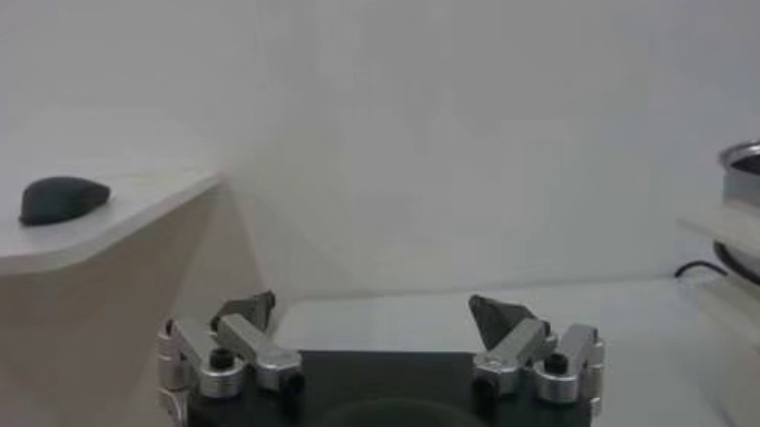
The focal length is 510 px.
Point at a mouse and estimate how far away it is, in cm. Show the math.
Pixel: (60, 199)
Edge pixels: (21, 205), (110, 192)
Apparent size = sqrt((110 - 21)^2 + (205 - 192)^2) = 90 px
True size: about 8.9 cm
Depth = focal length * true size / apparent size = 510 * 8.9 / 90 = 50.4 cm
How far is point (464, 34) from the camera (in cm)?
65.2
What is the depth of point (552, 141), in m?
0.68
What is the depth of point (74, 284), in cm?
77.6
